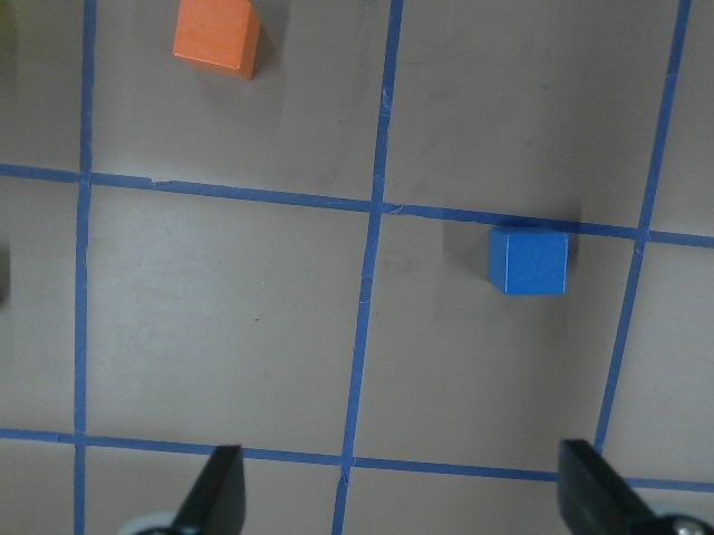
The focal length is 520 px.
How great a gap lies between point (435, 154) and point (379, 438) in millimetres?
263

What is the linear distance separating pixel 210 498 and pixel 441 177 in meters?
0.37

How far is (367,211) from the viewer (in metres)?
0.45

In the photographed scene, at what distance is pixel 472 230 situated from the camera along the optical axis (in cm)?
45.1

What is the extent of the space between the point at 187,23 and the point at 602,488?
0.38 metres

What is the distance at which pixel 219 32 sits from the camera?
1.218 feet

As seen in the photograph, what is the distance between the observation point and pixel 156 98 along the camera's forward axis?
1.390ft

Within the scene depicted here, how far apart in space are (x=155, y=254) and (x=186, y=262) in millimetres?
27

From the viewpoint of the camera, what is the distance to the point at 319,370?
1.540ft

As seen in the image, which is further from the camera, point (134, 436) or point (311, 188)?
point (134, 436)

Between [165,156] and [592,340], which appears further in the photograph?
[592,340]

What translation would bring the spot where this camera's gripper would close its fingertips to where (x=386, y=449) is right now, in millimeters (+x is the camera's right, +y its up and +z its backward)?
(14, -113, -325)

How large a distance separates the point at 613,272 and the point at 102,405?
18.66 inches

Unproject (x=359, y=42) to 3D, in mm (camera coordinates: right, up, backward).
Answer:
(0, 183, -422)

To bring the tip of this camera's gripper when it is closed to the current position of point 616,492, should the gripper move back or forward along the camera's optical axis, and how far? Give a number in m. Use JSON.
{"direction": "back", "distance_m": 0.045}

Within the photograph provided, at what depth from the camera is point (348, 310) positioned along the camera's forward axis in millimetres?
460

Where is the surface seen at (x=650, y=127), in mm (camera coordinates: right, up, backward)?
(249, 120, -442)

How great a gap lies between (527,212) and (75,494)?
48.7cm

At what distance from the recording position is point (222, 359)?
0.46 m

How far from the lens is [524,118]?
17.20 inches

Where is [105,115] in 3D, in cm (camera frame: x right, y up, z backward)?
(-20.8, 12.5, -42.5)

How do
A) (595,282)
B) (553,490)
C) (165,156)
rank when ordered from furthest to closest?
(553,490), (595,282), (165,156)

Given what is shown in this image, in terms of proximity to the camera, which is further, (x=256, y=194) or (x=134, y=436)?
(x=134, y=436)

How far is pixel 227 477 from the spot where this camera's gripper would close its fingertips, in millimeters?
55

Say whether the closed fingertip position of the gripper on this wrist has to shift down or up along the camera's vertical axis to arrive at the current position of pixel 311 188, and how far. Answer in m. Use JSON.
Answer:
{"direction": "up", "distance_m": 0.125}

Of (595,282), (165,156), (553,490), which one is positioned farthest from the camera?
(553,490)

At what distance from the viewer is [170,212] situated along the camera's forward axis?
1.444 feet
